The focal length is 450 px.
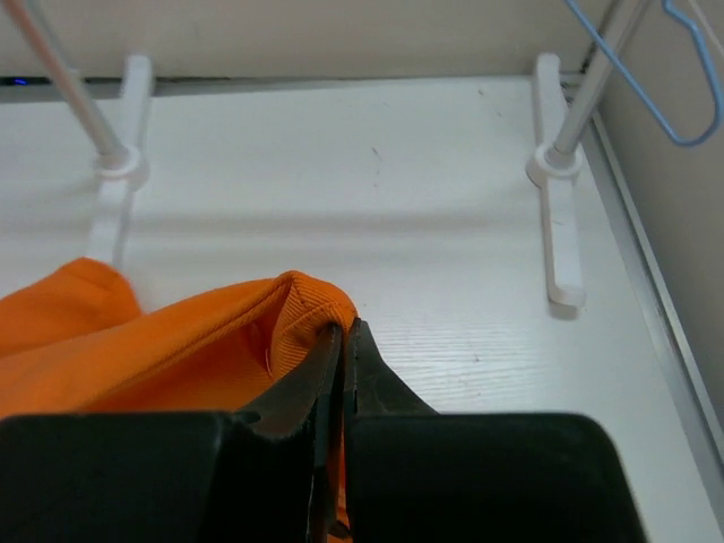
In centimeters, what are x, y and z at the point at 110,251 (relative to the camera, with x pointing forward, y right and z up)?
(47.1, -27.0, 2.4)

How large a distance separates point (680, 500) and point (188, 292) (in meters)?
0.495

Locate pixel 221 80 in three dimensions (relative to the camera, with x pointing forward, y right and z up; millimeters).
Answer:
(629, -202, 274)

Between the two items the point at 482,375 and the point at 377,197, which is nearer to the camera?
the point at 482,375

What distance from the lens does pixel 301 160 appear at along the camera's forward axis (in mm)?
553

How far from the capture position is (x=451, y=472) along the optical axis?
0.101 feet

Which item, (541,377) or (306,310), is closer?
(306,310)

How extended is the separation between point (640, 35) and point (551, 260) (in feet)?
1.036

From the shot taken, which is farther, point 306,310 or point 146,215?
point 146,215

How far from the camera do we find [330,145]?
0.564 m

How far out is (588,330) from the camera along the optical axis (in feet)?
1.466

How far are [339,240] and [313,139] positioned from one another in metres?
0.154

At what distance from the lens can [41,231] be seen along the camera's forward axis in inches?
19.84

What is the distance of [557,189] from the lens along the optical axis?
0.502 meters

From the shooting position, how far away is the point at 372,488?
30mm

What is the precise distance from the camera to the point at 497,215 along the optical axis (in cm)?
51.5

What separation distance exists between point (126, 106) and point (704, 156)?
2.180 ft

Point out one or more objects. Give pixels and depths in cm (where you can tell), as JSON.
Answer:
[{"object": "hanger", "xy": [686, 143]}, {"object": "trousers", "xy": [171, 351]}, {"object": "rail stand", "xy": [554, 170], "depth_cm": 50.7}, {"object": "table", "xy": [396, 205], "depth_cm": 52.1}]
